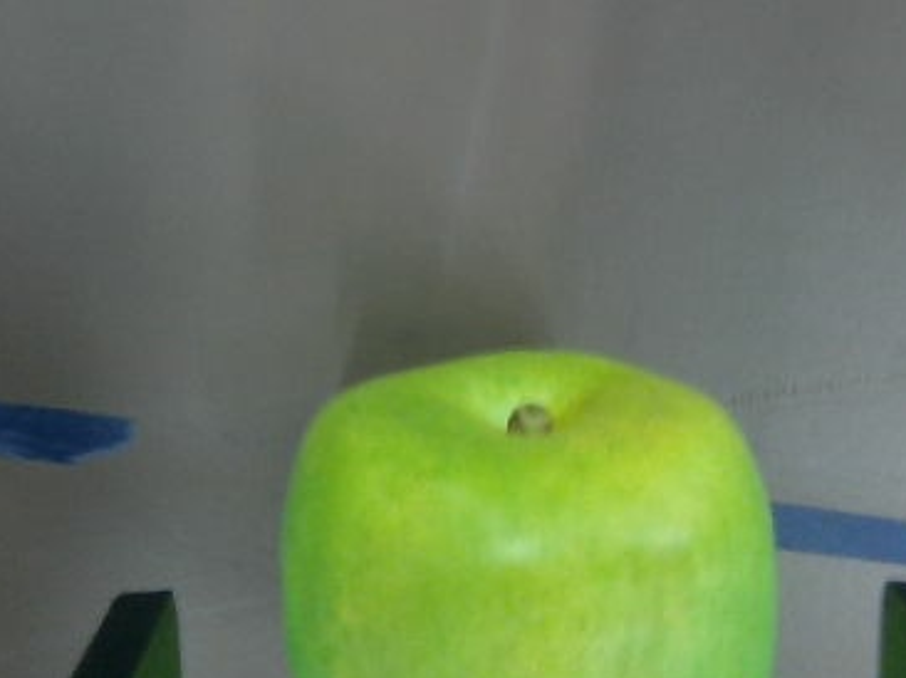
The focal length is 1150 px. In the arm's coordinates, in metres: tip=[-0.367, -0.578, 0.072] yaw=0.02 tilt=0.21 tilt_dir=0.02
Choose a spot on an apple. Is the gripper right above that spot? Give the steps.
Apple: pixel (533, 565)
Going straight down, the gripper lands at: (521, 611)
Gap right in the image ≈ 0.001 m
Gap up in the image ≈ 0.007 m
Image right, in the arm's axes = (cos(yaw), sin(yaw)) = (cos(0.02), sin(0.02)) = (1.000, 0.020)
Image up, in the arm's axes = (-sin(yaw), cos(yaw)) = (-0.020, 1.000)
Move = gap right × image right + gap up × image up = 0.001 × (1.000, 0.020) + 0.007 × (-0.020, 1.000) = (0.001, 0.007) m
Target = tip + move = (-0.367, -0.578) + (0.001, 0.007) = (-0.366, -0.571) m
Length of the move = √(0.001² + 0.007²) = 0.007 m
Lined up (within 0.02 m)? 0.007 < 0.02, so yes
